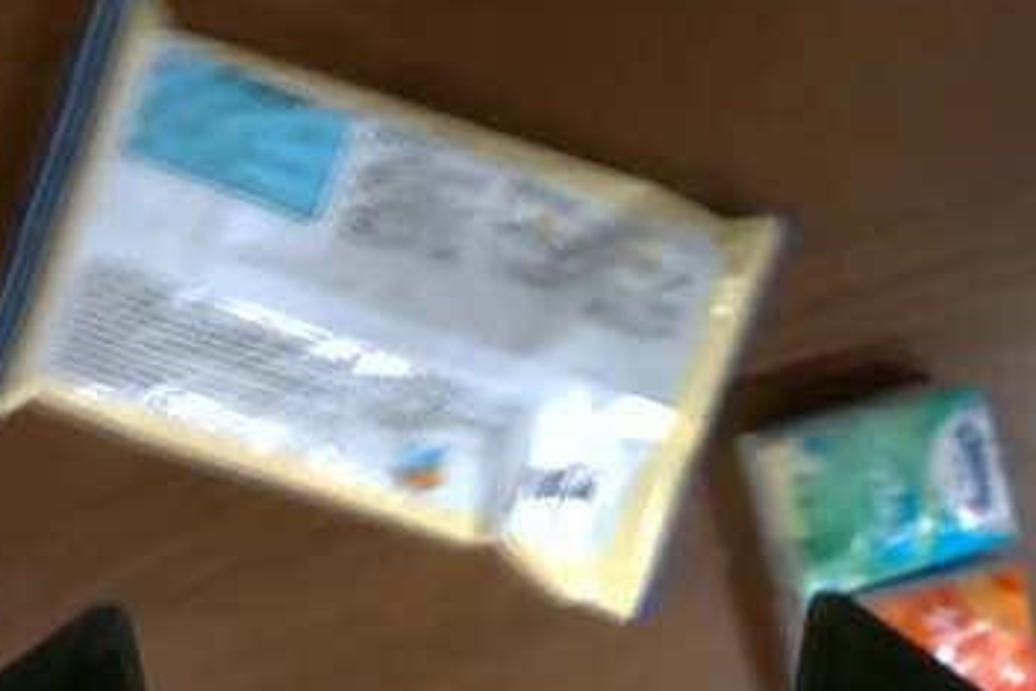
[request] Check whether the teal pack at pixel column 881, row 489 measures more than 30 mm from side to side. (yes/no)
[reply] Yes
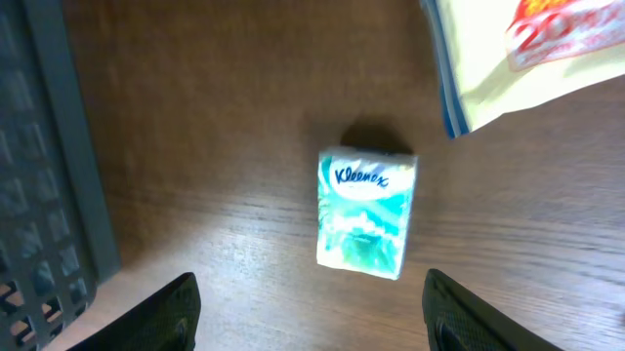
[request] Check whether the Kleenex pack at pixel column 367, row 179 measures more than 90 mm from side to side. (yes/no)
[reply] No
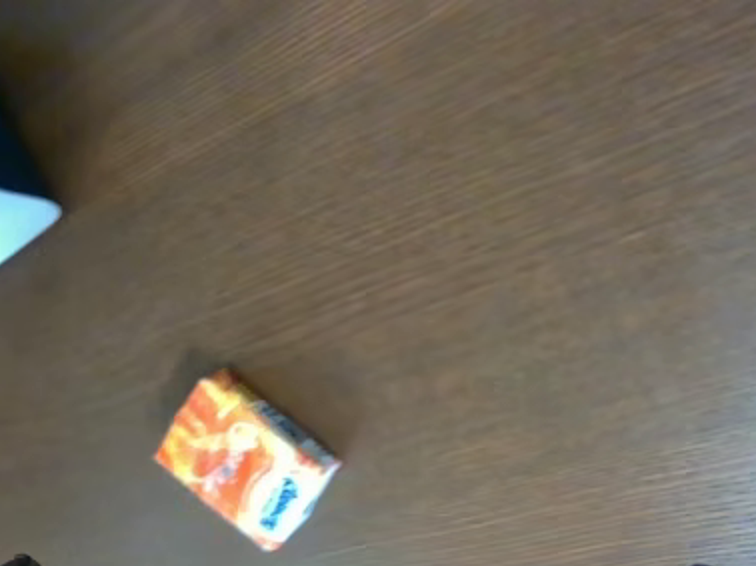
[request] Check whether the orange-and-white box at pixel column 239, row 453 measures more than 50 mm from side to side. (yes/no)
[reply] Yes
